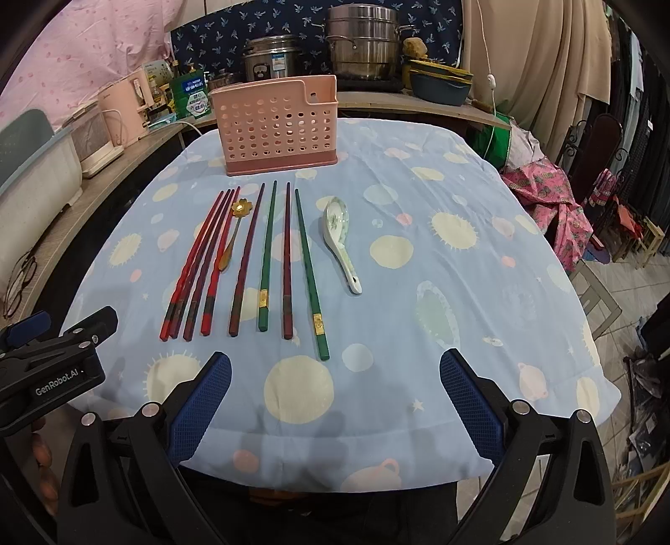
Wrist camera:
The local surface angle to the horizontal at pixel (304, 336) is 0 degrees.
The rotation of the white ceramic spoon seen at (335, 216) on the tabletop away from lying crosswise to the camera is 85 degrees.
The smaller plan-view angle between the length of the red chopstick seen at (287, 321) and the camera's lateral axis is 83 degrees.
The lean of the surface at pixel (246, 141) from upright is 1 degree.
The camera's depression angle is 50 degrees.
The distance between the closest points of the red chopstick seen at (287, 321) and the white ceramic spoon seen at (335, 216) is 1.4in.
